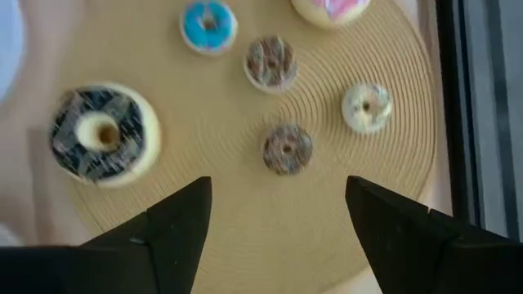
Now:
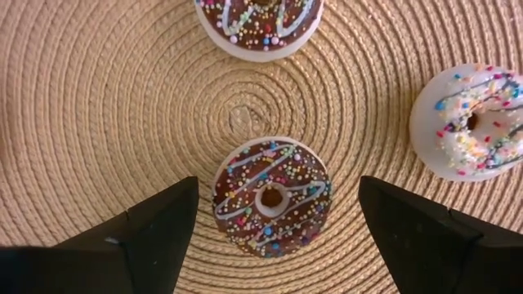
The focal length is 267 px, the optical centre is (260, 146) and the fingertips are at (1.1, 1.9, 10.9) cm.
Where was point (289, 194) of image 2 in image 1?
[294, 145]
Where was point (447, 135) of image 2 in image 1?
[355, 112]
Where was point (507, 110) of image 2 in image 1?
[377, 100]
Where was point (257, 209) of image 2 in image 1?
[282, 153]
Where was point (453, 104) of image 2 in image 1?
[355, 99]
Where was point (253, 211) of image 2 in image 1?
[281, 154]
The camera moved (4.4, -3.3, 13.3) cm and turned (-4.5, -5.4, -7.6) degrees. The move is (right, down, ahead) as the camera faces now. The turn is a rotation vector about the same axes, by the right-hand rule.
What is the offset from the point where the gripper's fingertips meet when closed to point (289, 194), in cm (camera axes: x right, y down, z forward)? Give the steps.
In image 1: (294, 145)
Lens distortion: small
Without the rotation = (294, 145) rotated by (4.5, 5.4, 7.6) degrees = (321, 130)
Disparity in y = 130 - 194 = -64 px
Pixels from centre = 130 - 146 = -16 px
Depth = (focal length · move down - pixels from centre · move ahead) / disparity = (267 · (-3.3) - (-16) · 13.3) / (-64) = (-881.1 - (-212.8)) / (-64) = -668.3 / (-64) = 10.4 cm
Right of the camera = (x - centre x) · depth / focal length = (289 - 260) · 10.4 / 267 = 1.1 cm
Down from the camera = (y - centre y) · depth / focal length = (194 - 146) · 10.4 / 267 = 1.9 cm
From the fingertips = (right, down, depth) - fingertips = (1.1, 1.9, 10.4) - (1.1, 1.9, 10.9) = (0.0, 0.0, -0.5) cm
Between the fingers? yes
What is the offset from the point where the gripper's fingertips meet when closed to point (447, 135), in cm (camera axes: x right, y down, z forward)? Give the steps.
In image 1: (355, 112)
Lens distortion: small
Without the rotation = (355, 112) rotated by (4.5, 5.4, 7.6) degrees = (391, 104)
Disparity in x = 391 - 447 = -56 px
Pixels from centre = 391 - 260 = 131 px
Depth = (focal length · move right - pixels from centre · move ahead) / disparity = (267 · 4.4 - 131 · 13.3) / (-56) = (1174.8 - 1742.3) / (-56) = -567.5 / (-56) = 10.1 cm
Right of the camera = (x - centre x) · depth / focal length = (447 - 260) · 10.1 / 267 = 7.1 cm
Down from the camera = (y - centre y) · depth / focal length = (135 - 146) · 10.1 / 267 = -0.4 cm
From the fingertips = (right, down, depth) - fingertips = (7.1, -0.4, 10.1) - (1.1, 1.9, 10.9) = (6.0, -2.3, -0.8) cm
Between the fingers? no
